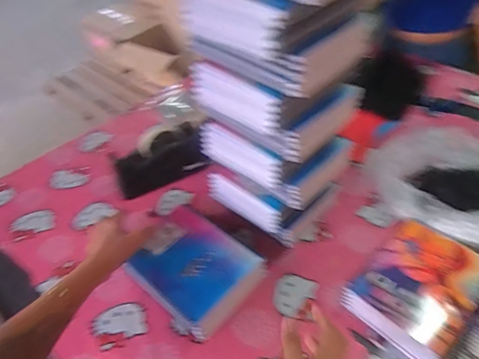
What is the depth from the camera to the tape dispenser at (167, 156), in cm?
84.3
